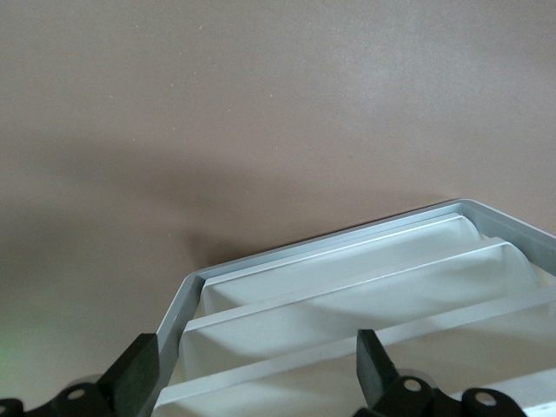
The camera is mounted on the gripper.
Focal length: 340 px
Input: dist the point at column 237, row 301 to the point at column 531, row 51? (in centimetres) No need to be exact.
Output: 34 cm
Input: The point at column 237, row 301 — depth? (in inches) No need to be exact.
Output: 13 in
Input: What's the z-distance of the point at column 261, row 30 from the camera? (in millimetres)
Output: 278 mm
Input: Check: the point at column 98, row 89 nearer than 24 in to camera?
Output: yes
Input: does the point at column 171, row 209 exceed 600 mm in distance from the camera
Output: no
